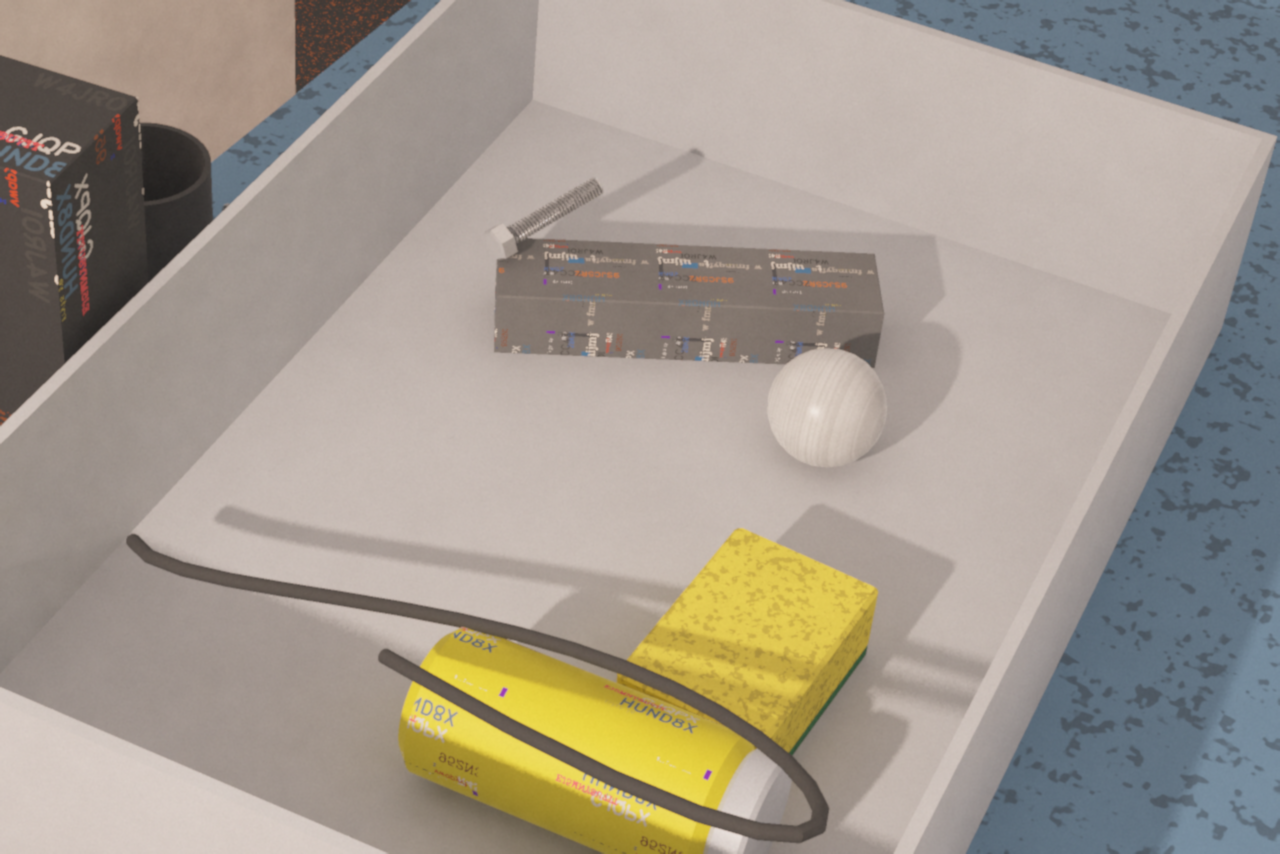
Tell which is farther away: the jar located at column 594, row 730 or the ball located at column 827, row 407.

The ball

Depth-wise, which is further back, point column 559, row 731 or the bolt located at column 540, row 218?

The bolt located at column 540, row 218

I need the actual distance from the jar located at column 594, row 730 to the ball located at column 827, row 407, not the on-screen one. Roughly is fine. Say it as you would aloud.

Twenty-five centimetres

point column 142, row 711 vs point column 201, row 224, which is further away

Point column 201, row 224

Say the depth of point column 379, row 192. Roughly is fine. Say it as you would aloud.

One hundred thirty centimetres

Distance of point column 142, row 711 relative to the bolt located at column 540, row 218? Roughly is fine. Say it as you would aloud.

Thirty-three centimetres

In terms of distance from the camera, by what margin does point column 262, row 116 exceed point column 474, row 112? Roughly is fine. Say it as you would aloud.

Sixty-seven centimetres

